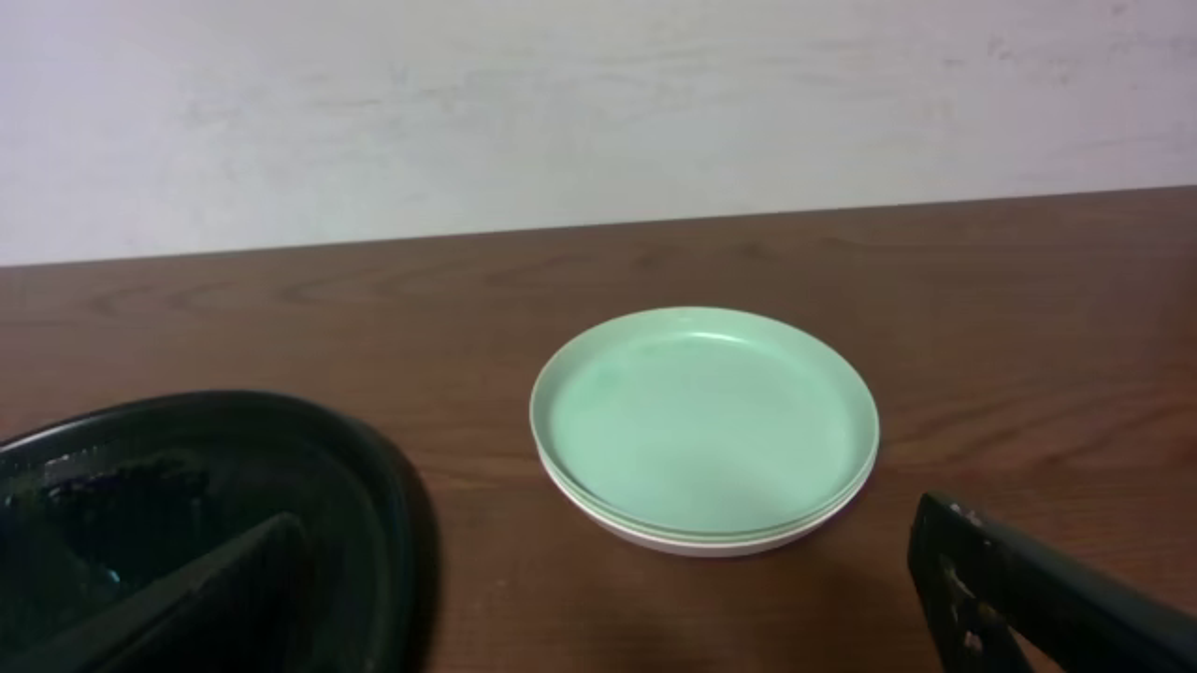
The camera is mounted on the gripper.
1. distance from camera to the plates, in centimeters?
34.2
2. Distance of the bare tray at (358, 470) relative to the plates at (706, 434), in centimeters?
19.6
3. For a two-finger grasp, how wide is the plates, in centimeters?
18.0
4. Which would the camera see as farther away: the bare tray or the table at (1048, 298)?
table
